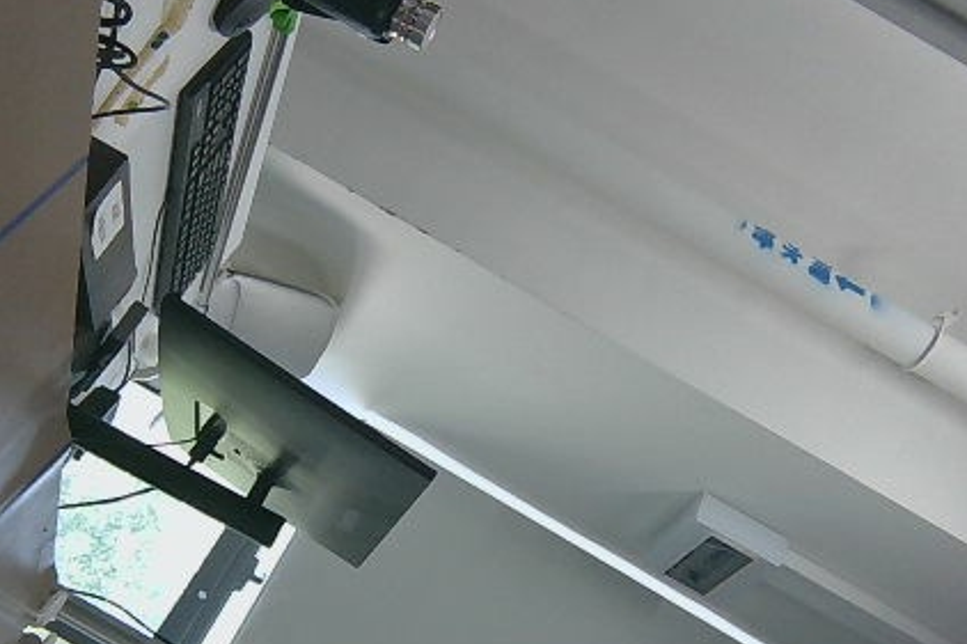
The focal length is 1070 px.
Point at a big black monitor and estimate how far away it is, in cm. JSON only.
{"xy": [301, 459], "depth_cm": 116.2}
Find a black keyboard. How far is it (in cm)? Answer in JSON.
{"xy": [205, 129], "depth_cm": 126.4}
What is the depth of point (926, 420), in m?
2.526
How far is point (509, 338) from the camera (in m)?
2.536
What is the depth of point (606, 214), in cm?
257.1
